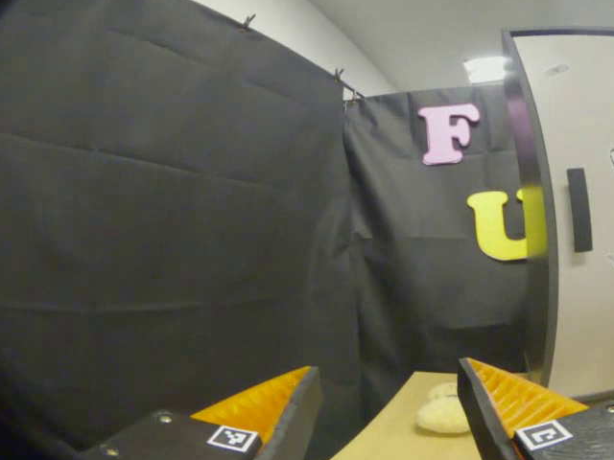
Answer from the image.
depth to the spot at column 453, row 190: 117.3 cm
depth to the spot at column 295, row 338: 113.0 cm
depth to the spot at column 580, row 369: 34.8 cm
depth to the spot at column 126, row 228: 76.5 cm
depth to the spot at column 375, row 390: 122.8 cm
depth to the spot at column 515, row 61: 41.5 cm
